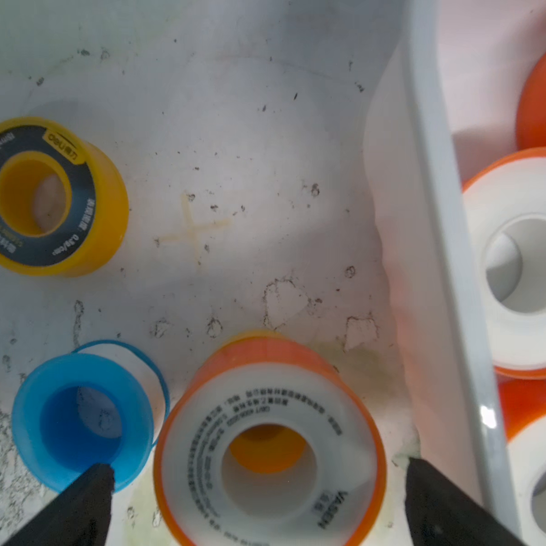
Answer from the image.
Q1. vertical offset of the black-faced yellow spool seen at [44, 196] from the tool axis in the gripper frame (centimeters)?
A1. Up: 6 cm.

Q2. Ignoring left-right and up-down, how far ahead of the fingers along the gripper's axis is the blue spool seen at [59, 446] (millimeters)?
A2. 20 mm.

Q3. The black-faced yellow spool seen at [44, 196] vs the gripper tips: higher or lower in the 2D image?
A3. Higher.

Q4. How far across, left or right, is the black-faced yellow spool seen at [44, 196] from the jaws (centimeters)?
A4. Left: 9 cm.

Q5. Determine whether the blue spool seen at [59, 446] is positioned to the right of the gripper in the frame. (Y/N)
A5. N.

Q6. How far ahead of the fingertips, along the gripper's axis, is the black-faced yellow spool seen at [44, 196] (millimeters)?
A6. 69 mm.

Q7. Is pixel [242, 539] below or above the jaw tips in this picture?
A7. Below.

